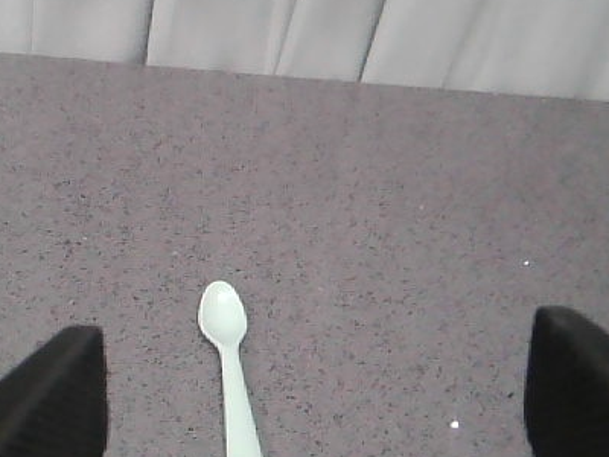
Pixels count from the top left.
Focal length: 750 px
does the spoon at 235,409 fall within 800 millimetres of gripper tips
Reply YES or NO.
YES.
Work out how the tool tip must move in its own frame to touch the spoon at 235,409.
43 millimetres left / 231 millimetres down / 283 millimetres forward.
